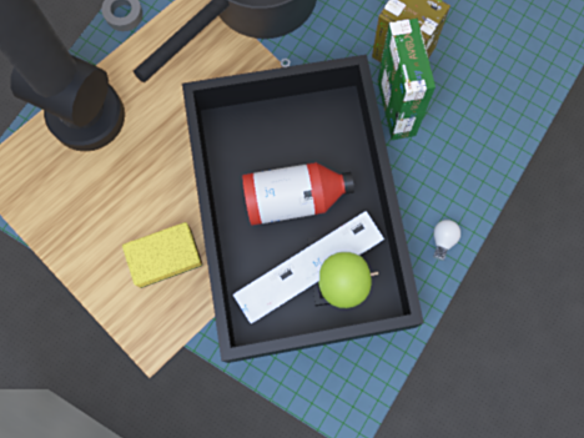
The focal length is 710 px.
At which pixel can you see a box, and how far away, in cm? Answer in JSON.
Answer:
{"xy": [404, 79], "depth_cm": 87.3}

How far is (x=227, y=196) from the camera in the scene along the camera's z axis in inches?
40.38

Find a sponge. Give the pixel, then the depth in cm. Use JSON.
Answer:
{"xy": [162, 255], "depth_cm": 97.8}

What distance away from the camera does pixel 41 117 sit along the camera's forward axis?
1.06 m

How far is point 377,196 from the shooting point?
101.9 cm

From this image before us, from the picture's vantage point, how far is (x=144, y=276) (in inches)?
38.28

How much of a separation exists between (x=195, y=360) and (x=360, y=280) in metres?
1.11

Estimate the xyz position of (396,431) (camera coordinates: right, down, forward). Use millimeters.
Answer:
(269, 546, 1834)

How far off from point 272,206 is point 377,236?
145 millimetres

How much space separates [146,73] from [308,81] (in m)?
0.23

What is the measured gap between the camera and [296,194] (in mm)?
953

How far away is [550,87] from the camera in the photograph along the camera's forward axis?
105.4cm

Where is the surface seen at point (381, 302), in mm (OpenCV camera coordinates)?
(124, 115, 984)

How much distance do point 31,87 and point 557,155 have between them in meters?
1.53

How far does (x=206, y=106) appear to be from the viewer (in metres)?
1.05

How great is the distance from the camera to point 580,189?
1.97 m
